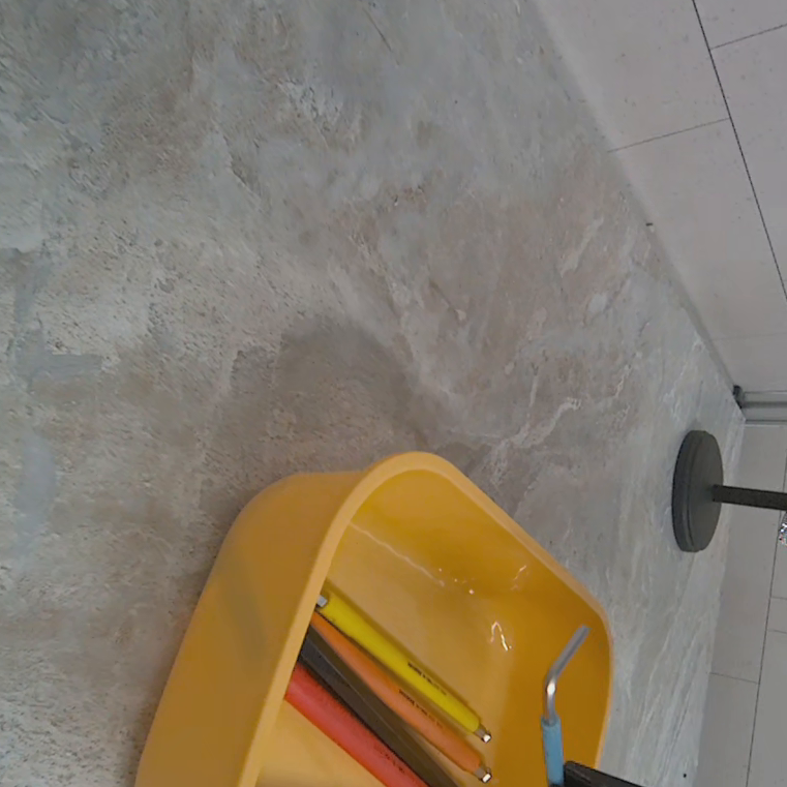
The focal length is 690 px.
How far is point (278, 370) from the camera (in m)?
0.26
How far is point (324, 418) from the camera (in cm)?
28.1
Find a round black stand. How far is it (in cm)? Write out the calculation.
Location: (697, 468)
Endpoints: (694, 551), (699, 431)
Size in the image = sqrt((699 - 694)^2 + (551 - 431)^2) = 120 px
True size: about 10.8 cm
Depth = focal length * true size / size in the image = 690 * 10.8 / 120 = 62.1 cm
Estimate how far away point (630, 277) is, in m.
0.53
